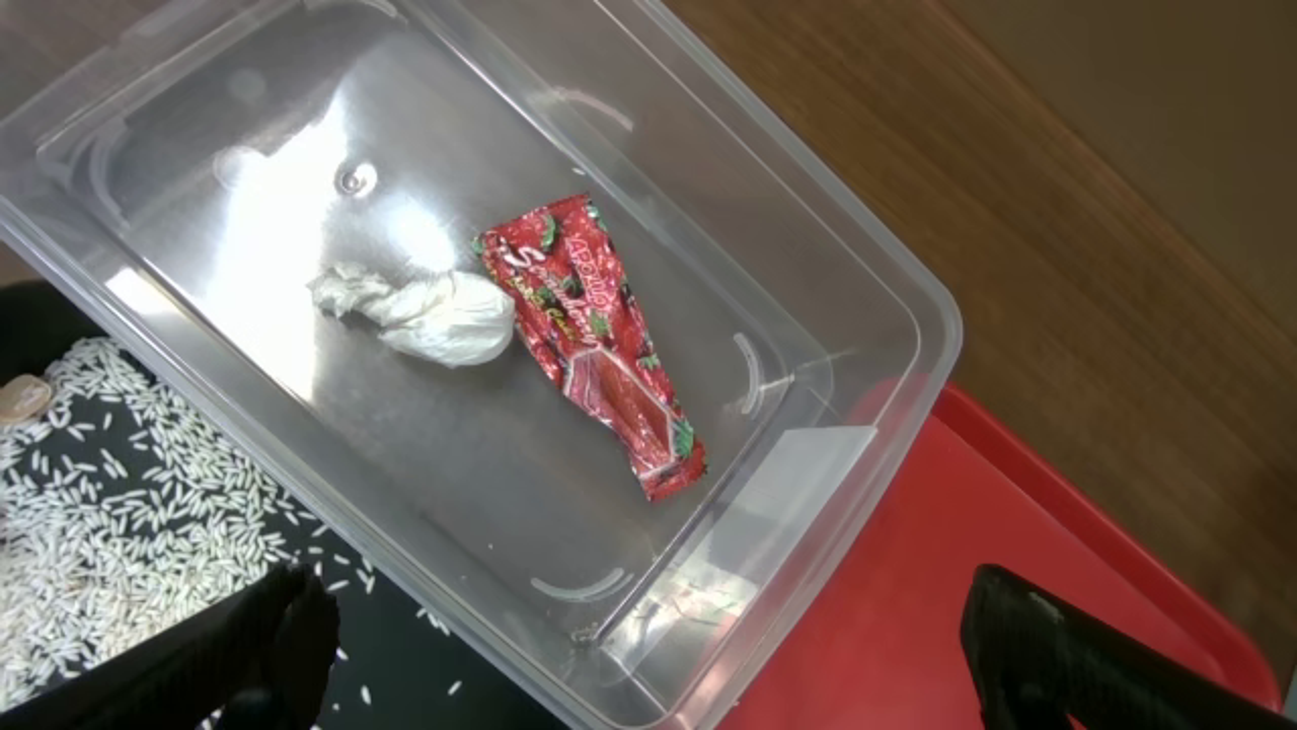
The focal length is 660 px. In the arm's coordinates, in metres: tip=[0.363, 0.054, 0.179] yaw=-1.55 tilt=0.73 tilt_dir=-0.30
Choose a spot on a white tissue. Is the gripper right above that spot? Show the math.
White tissue: at (442, 315)
Where the gripper would land: (522, 548)
Offset right in the image: about -0.037 m
Offset up in the image: about 0.086 m
Image right, in the arm's axes = (cos(yaw), sin(yaw)) = (cos(-1.55), sin(-1.55)) = (0.021, -1.000)
Image up, in the arm's axes = (-sin(yaw), cos(yaw)) = (1.000, 0.021)
Move = offset right * image right + offset up * image up = -0.037 * (0.021, -1.000) + 0.086 * (1.000, 0.021) = (0.085, 0.039) m
New position = tip + move = (0.363, 0.054) + (0.085, 0.039) = (0.448, 0.093) m
Distance to move = sqrt(0.085^2 + 0.039^2) = 0.094 m
Lined up (within 0.02 m)? 0.094 >= 0.02, so no
